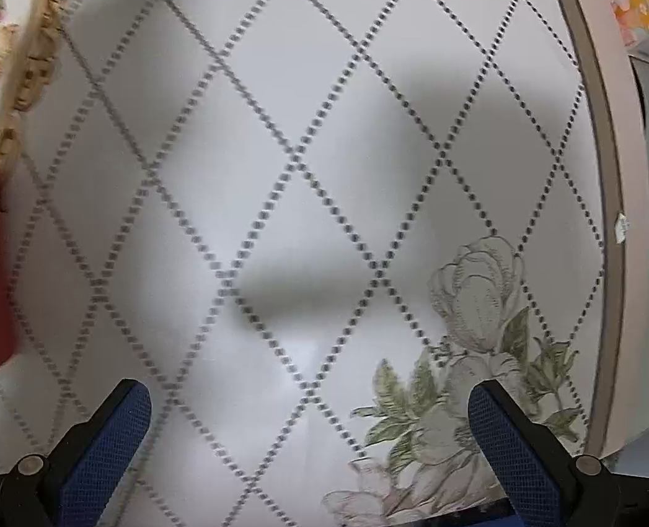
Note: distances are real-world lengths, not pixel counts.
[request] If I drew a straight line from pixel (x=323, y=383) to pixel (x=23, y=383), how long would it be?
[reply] Around 176 mm
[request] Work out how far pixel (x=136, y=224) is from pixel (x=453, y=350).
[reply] Around 159 mm
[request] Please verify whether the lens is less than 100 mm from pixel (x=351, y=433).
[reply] Nope
